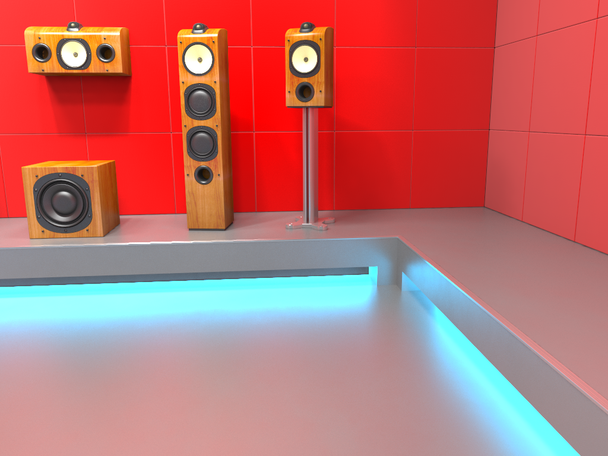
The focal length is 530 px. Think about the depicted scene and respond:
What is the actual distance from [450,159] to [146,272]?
201cm

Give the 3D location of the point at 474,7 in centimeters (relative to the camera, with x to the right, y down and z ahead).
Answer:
(104, -134, 320)

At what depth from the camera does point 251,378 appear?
1.73 metres

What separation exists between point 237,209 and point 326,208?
57cm

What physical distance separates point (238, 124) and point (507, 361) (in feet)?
7.28

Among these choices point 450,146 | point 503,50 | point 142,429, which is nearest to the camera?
point 142,429

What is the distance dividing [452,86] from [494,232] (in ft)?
3.53

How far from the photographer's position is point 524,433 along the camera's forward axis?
142cm

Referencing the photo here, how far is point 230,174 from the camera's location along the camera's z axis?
9.50ft

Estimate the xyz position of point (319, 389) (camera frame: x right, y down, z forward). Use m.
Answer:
(0.05, 0.51, 1.66)

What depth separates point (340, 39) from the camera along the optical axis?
317 centimetres

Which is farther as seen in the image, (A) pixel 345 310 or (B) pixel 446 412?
(A) pixel 345 310

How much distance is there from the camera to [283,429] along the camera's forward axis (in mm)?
1447

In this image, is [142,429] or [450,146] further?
[450,146]

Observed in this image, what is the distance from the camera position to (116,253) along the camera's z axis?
2.51 metres

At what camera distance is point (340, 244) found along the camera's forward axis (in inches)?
103

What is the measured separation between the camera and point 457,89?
10.8 ft

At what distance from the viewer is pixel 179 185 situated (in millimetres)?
3256

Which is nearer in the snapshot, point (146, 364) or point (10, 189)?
point (146, 364)

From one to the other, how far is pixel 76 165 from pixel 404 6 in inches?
82.1

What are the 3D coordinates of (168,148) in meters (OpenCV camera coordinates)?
(-0.82, -0.48, 3.21)

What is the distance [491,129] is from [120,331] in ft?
8.23

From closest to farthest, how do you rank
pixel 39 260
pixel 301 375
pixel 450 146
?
pixel 301 375, pixel 39 260, pixel 450 146
